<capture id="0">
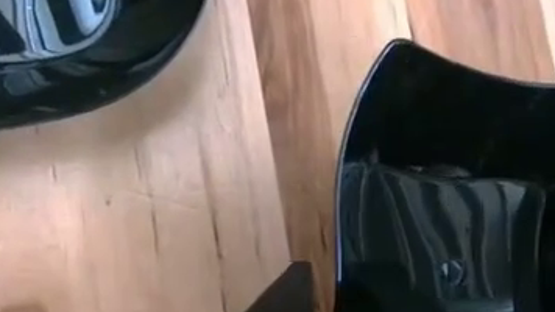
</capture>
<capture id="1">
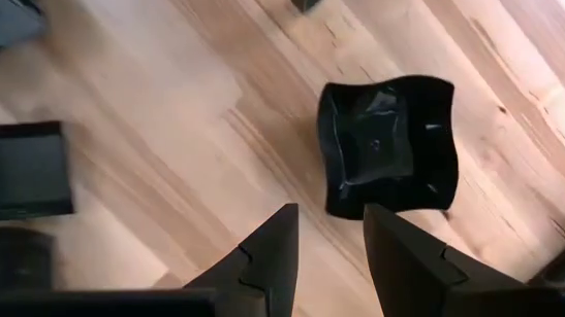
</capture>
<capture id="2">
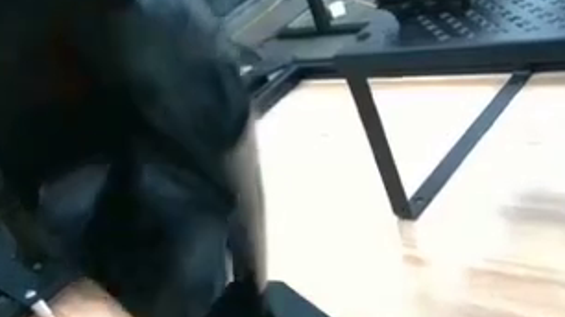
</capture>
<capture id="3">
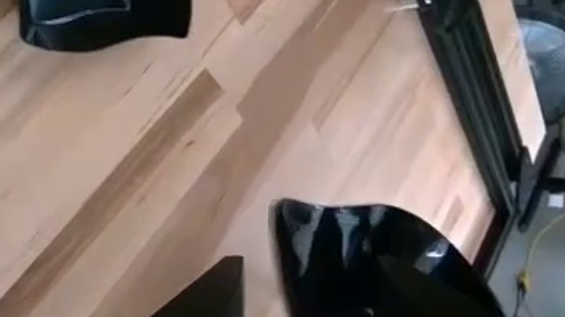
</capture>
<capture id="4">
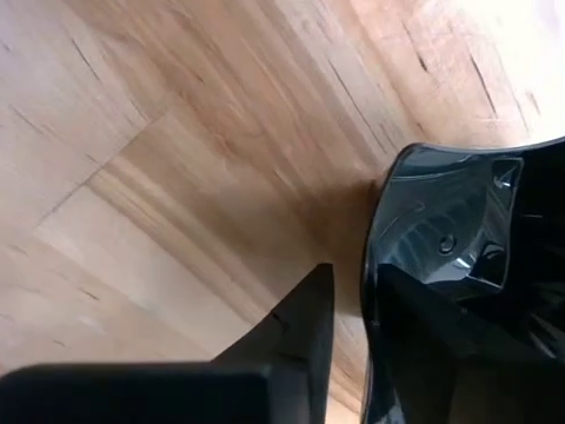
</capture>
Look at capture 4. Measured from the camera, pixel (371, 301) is 9.6 centimetres away.
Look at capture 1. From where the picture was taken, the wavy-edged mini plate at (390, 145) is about 23.2 centimetres away.
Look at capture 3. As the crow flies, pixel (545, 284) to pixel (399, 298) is 358.2 centimetres.
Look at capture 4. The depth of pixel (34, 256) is 10.0 centimetres.
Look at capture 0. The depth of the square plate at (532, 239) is 12.4 centimetres.
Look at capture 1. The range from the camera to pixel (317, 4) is 22.9 centimetres.
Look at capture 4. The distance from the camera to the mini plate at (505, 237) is 11.9 centimetres.
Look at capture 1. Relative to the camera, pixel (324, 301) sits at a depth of 25.4 centimetres.
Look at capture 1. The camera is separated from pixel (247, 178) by 24.3 centimetres.
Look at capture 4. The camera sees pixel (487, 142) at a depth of 11.5 centimetres.
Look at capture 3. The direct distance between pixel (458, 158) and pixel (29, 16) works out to 45.8 centimetres.
